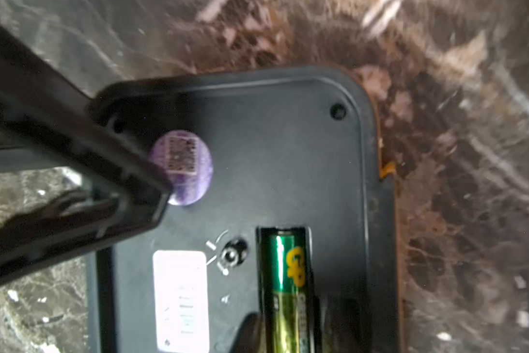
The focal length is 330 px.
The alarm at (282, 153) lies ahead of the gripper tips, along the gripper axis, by 0.03 metres.
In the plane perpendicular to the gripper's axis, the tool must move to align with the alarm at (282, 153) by 0.00 metres to the left and 0.04 metres up.
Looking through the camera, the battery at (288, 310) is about 0.10 metres away.
